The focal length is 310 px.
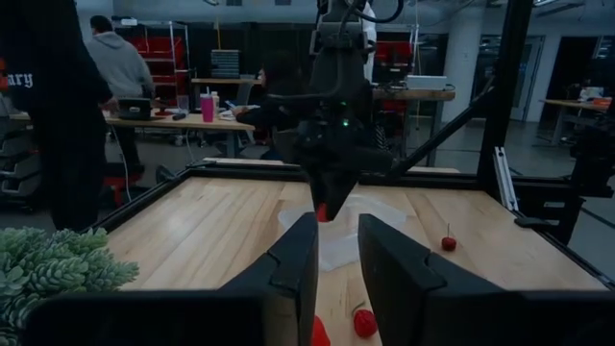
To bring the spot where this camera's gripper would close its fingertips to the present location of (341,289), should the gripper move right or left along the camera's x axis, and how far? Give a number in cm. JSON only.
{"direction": "right", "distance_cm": 3.0}

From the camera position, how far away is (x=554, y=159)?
354.1cm

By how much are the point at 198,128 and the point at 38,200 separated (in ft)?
5.76

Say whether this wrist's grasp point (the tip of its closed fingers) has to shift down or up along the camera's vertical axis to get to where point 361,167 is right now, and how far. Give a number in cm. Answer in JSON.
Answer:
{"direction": "up", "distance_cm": 2.9}

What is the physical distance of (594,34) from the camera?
4310 mm

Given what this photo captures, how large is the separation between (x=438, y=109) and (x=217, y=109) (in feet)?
6.55

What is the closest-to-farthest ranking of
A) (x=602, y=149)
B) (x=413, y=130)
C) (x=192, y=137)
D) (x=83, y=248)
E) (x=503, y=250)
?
(x=83, y=248) < (x=503, y=250) < (x=602, y=149) < (x=413, y=130) < (x=192, y=137)

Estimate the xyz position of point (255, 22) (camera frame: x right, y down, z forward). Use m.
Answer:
(-0.745, -2.091, 4.222)

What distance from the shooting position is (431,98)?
2.49 m

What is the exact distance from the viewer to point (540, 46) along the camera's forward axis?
14.793ft

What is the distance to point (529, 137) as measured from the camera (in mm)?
4611

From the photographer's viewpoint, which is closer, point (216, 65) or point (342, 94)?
point (342, 94)

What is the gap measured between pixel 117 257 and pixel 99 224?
103 millimetres

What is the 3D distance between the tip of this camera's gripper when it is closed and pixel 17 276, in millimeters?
233

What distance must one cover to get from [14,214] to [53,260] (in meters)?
3.20

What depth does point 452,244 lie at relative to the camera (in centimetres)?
48.1

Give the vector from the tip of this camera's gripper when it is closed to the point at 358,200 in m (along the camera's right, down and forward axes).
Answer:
(0.092, 0.032, 0.541)

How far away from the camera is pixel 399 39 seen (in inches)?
154.47

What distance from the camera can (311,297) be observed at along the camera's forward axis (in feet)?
0.27

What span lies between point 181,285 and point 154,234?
0.529 ft

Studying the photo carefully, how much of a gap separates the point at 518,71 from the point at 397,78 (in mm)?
2287

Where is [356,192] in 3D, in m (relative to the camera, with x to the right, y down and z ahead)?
(0.110, 0.039, 0.724)

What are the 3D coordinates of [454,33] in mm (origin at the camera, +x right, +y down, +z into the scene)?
(2040, -2019, 4362)

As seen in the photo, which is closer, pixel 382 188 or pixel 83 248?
pixel 83 248

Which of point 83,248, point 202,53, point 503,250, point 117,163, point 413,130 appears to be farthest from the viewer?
point 202,53

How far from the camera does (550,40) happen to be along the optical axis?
446.7cm

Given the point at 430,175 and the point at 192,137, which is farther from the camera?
the point at 192,137
